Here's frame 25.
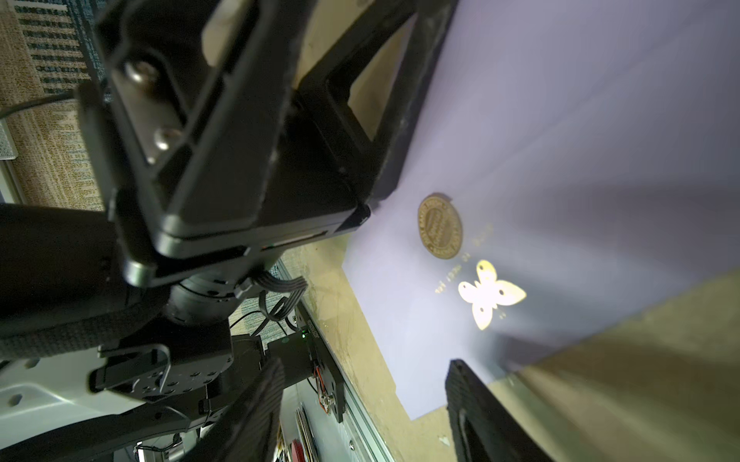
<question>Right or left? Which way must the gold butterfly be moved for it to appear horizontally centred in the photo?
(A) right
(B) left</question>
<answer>(B) left</answer>
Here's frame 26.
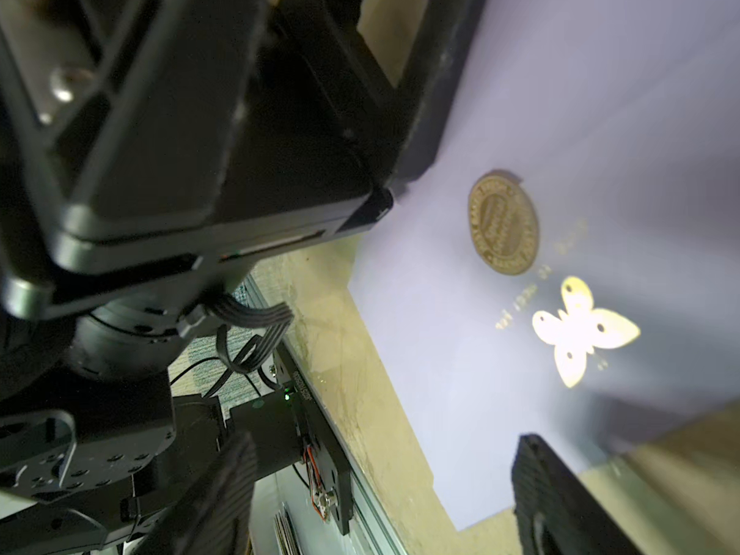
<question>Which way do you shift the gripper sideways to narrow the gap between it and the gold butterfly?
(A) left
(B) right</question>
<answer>(B) right</answer>
